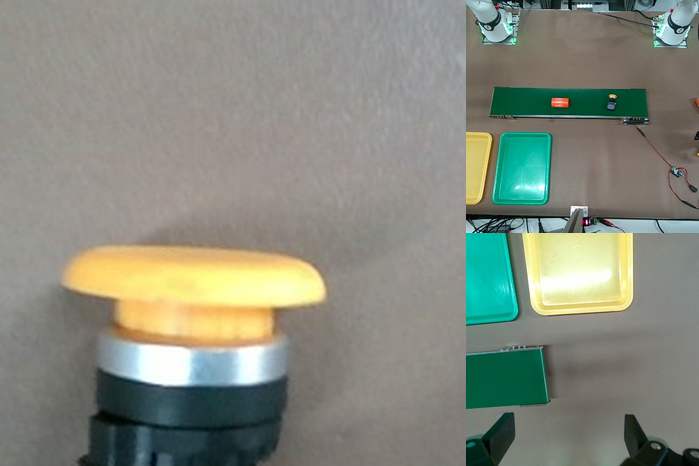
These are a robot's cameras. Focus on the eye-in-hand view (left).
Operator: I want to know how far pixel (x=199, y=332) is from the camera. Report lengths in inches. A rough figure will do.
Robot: 5 inches
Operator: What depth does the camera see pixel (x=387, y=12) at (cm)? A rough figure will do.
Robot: 15 centimetres
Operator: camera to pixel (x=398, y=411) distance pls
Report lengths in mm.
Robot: 153 millimetres
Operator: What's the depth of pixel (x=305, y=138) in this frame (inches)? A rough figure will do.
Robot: 6 inches
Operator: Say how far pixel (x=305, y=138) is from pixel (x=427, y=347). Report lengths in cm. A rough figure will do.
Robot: 4 centimetres
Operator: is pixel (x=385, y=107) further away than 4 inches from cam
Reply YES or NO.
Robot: YES
